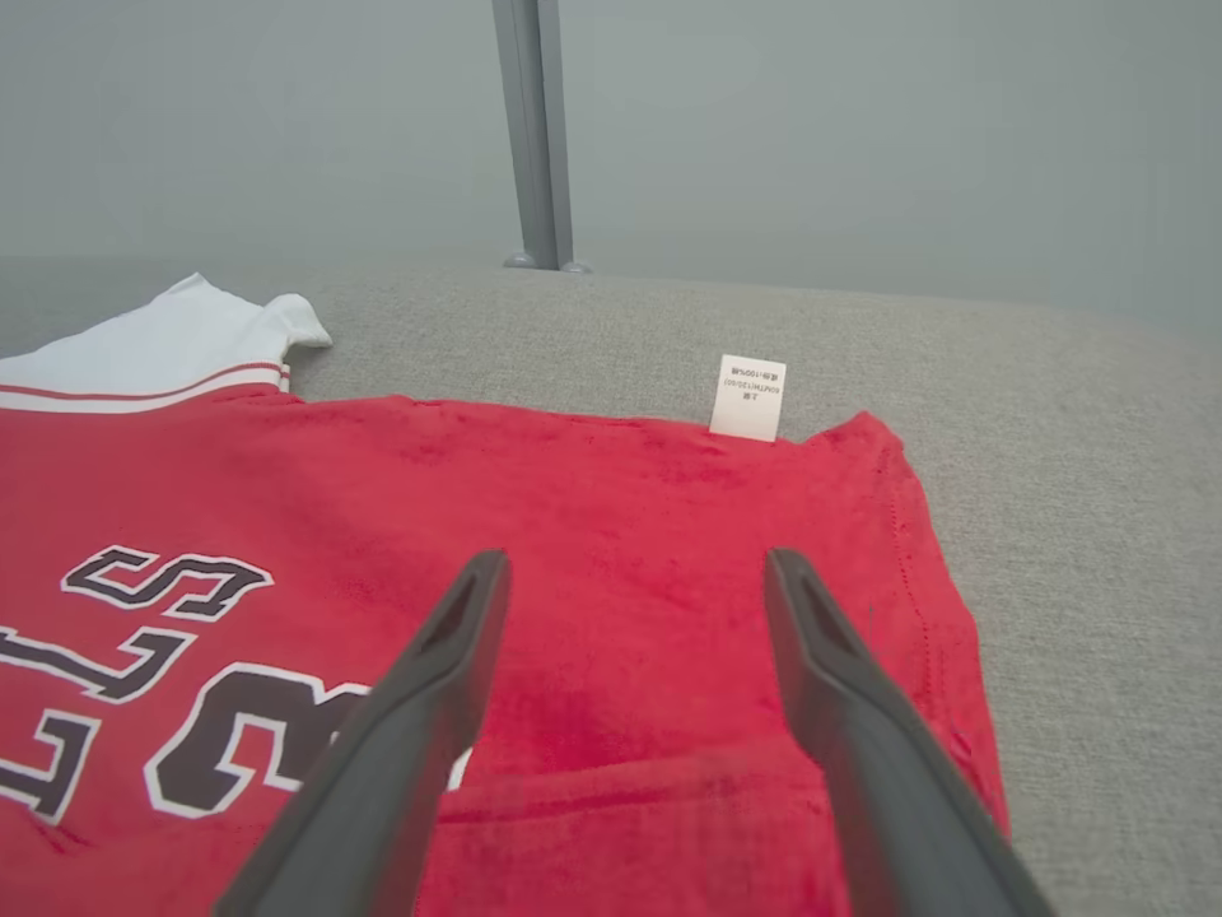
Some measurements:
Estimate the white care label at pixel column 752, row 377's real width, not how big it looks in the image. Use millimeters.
I'd estimate 25 mm.

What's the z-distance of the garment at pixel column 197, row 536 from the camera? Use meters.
Roughly 0.21 m.

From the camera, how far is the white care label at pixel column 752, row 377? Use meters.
Somewhere near 0.24 m.

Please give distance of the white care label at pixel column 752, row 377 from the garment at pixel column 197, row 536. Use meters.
About 0.20 m, straight-line.

